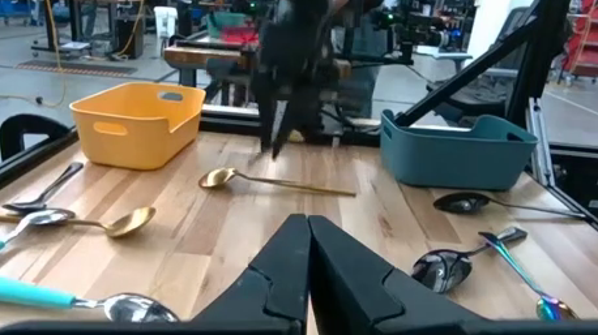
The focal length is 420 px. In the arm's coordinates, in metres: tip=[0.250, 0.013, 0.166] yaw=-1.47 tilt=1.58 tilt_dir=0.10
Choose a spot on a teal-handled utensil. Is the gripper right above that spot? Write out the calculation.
Teal-handled utensil: at (128, 306)
Going straight down, the gripper lands: below the picture
Error right in the picture ≈ -0.111 m
Error up in the picture ≈ 0.175 m
Picture right, in the arm's axes = (cos(yaw), sin(yaw)) = (cos(-1.47), sin(-1.47)) = (0.101, -0.995)
Picture up, in the arm's axes = (-sin(yaw), cos(yaw)) = (0.995, 0.101)
Move = error right × picture right + error up × picture up = -0.111 × (0.101, -0.995) + 0.175 × (0.995, 0.101) = (0.163, 0.128) m
Target = tip + move = (0.250, 0.013) + (0.163, 0.128) = (0.413, 0.141) m
Length of the move = √(0.163² + 0.128²) = 0.207 m
Lined up (within 0.02 m)? 0.207 ≥ 0.02, so no
